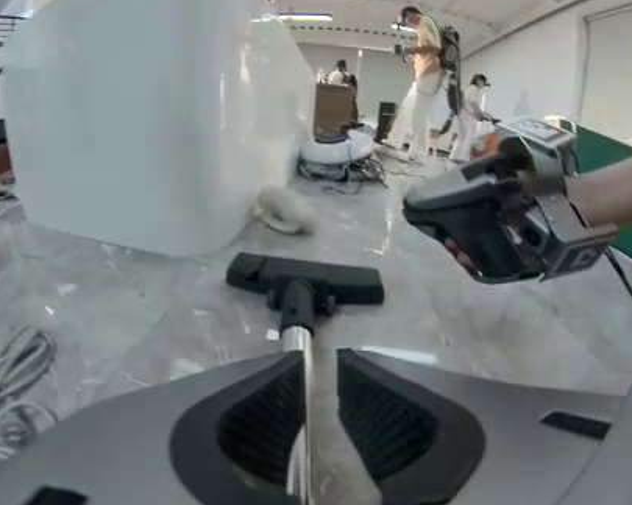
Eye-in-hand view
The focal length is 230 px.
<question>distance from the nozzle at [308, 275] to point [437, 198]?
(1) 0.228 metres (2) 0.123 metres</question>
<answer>(1) 0.228 metres</answer>
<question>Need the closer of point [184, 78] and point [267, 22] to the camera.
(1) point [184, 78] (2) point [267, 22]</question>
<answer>(1) point [184, 78]</answer>
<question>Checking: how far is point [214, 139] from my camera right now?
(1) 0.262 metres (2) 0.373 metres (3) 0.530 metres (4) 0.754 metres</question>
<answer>(2) 0.373 metres</answer>
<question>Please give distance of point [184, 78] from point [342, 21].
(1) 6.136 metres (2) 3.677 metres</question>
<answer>(1) 6.136 metres</answer>
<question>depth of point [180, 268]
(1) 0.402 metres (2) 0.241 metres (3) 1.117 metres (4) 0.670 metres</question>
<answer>(1) 0.402 metres</answer>
